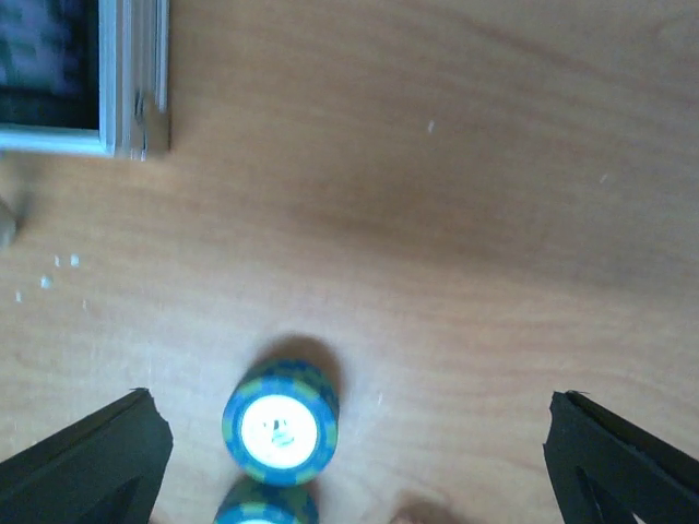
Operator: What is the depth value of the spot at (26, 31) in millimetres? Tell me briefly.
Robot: Depth: 106mm.
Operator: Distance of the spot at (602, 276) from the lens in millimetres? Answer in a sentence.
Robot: The depth is 144mm.
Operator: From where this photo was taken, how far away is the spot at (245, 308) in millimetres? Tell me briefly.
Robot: Somewhere near 155mm.
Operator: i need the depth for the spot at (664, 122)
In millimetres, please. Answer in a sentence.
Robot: Its depth is about 135mm.
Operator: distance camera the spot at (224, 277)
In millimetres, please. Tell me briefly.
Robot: Approximately 153mm.
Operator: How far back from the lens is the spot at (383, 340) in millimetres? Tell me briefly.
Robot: Looks like 153mm.
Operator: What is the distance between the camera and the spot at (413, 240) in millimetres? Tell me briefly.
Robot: Close to 147mm.
